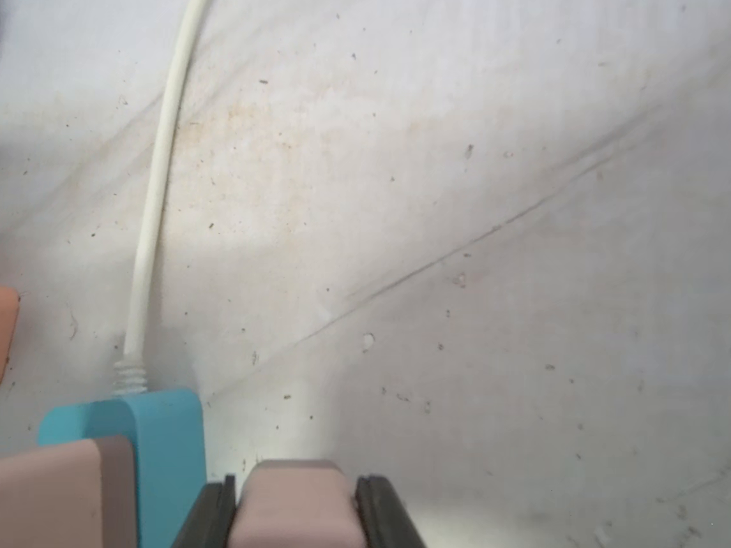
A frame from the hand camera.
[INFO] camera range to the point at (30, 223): 8 in
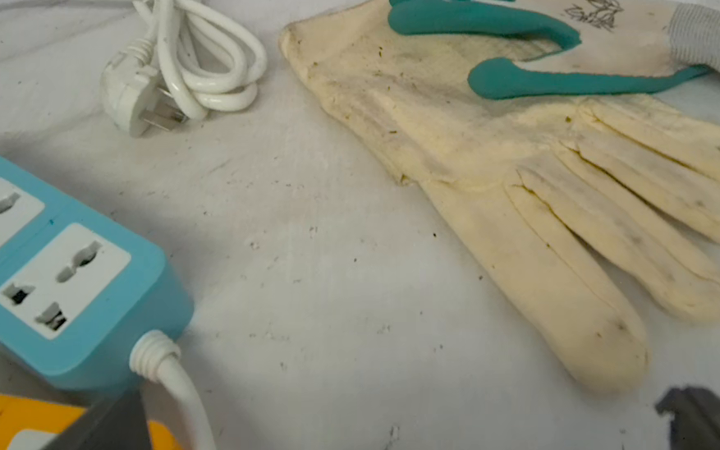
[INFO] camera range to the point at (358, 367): 8 in
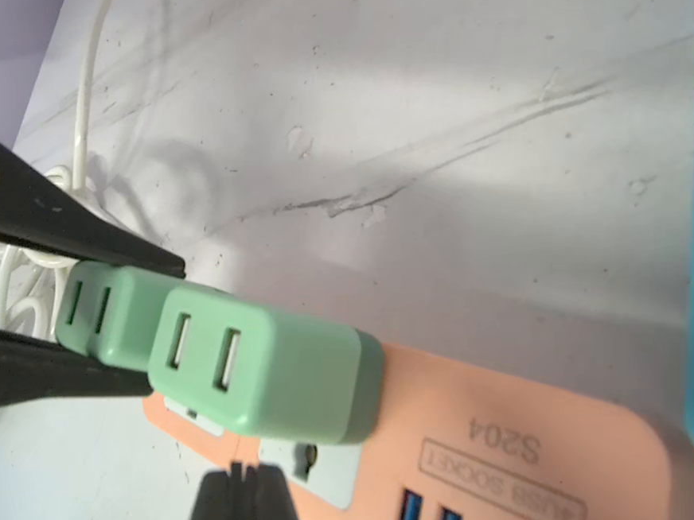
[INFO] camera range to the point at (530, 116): 7 in
